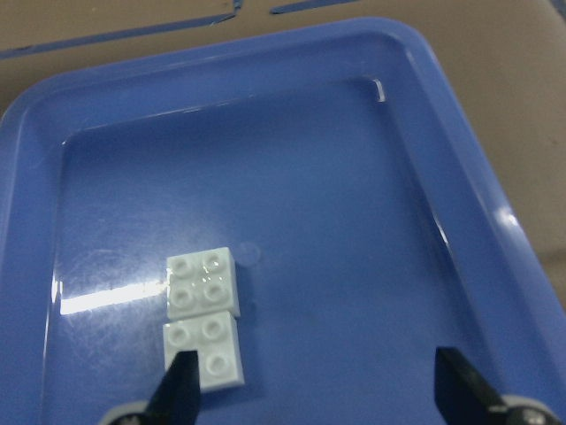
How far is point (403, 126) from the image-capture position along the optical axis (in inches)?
10.05

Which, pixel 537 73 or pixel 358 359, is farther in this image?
pixel 537 73

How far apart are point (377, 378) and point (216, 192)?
13.6 centimetres

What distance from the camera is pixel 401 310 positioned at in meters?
0.21

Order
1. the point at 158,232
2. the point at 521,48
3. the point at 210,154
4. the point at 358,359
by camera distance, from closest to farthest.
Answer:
1. the point at 358,359
2. the point at 158,232
3. the point at 210,154
4. the point at 521,48

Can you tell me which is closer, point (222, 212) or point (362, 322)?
point (362, 322)

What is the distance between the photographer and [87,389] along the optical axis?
203 millimetres

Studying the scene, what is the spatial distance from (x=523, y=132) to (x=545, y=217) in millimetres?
60

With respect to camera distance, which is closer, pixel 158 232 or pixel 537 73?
pixel 158 232

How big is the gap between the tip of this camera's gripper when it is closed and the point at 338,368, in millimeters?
45

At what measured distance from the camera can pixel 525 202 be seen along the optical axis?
23.4 cm

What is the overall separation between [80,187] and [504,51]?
30.3 cm

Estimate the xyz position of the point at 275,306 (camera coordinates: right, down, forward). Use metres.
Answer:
(-0.005, 0.049, 0.215)

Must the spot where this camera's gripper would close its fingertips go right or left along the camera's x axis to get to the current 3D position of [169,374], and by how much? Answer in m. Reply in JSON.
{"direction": "left", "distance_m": 0.048}

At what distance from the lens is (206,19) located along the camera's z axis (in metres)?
0.33

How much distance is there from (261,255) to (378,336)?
0.07 metres

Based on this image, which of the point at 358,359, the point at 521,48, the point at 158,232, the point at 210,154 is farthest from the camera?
the point at 521,48

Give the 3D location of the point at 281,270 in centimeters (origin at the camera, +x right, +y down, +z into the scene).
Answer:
(-0.2, 3.1, 22.4)

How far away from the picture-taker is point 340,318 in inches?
8.24

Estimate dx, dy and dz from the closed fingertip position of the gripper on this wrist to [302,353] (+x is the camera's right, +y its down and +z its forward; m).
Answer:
(-0.003, 0.012, 0.043)

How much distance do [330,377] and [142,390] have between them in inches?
3.62

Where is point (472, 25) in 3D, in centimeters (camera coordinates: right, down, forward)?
(14.0, -14.0, 30.6)

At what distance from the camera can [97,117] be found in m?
0.28

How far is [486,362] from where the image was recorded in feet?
0.64

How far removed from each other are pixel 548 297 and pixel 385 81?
0.16 metres

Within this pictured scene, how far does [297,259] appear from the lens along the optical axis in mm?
226

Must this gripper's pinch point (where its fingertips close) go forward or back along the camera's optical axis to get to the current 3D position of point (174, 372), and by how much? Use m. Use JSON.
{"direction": "back", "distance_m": 0.030}
